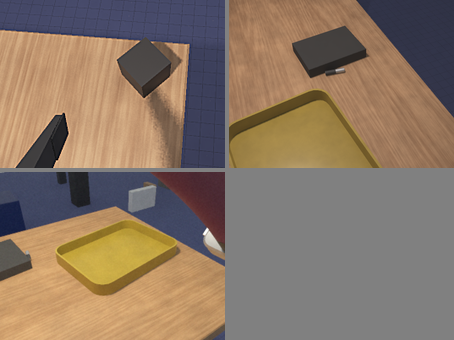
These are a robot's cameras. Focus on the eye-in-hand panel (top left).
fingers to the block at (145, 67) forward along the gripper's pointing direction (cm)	9
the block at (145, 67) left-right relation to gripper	left
